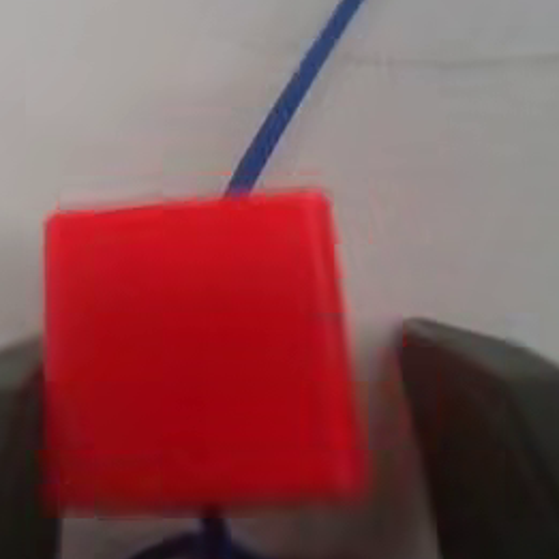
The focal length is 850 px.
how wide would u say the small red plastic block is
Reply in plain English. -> Something like 3 centimetres.
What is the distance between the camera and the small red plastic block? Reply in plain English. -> It's 8 centimetres away.
